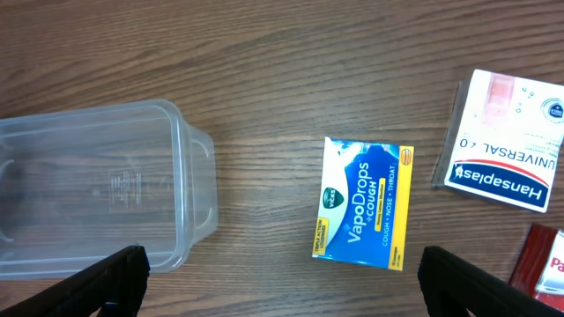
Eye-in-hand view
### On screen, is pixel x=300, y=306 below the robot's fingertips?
Yes.

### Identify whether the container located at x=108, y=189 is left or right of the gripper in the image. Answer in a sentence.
To line up with the container located at x=108, y=189, the gripper must shift left.

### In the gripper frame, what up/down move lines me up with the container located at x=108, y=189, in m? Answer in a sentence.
The up/down move of the end effector in its own frame that lines it up with the container located at x=108, y=189 is 0.10m down.

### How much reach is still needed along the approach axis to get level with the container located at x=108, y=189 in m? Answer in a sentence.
The forward offset of the container located at x=108, y=189 from the gripper's fingertips along the gripper's pointing direction is 0.21m.

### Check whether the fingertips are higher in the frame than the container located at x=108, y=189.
No.

